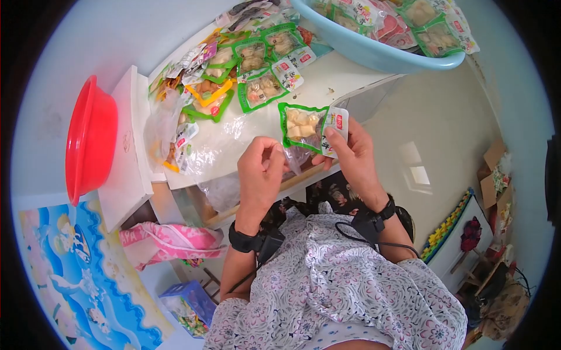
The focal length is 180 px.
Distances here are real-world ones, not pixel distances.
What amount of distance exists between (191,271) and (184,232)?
1224mm

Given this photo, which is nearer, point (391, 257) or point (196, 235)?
point (391, 257)

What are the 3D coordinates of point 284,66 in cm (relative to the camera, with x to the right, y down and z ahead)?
(-0.3, -22.4, 30.2)

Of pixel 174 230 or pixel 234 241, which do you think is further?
pixel 174 230

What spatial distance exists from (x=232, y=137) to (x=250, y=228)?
17.3 cm

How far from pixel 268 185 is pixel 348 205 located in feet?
0.885

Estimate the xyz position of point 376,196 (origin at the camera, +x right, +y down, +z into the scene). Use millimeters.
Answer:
(145, 25, 264)

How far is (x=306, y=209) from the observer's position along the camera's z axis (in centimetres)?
53.5

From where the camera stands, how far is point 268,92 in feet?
1.041

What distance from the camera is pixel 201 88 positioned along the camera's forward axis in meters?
0.324

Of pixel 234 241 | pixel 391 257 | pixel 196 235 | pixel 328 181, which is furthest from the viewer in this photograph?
pixel 328 181

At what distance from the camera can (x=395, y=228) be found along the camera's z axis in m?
0.280

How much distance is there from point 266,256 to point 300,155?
0.231m

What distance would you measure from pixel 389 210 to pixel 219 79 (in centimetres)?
41.8

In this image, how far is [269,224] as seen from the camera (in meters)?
0.494

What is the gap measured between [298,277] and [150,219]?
50.0 cm

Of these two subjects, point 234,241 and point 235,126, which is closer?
point 234,241

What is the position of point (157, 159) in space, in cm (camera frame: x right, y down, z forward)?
(-32.6, -5.4, 36.8)

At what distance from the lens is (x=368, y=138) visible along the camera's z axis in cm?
24.6

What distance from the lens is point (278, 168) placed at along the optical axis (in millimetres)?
274

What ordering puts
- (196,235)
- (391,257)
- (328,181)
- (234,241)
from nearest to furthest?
(234,241) < (391,257) < (196,235) < (328,181)

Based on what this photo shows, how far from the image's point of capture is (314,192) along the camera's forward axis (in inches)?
20.24

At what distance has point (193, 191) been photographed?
0.434 m
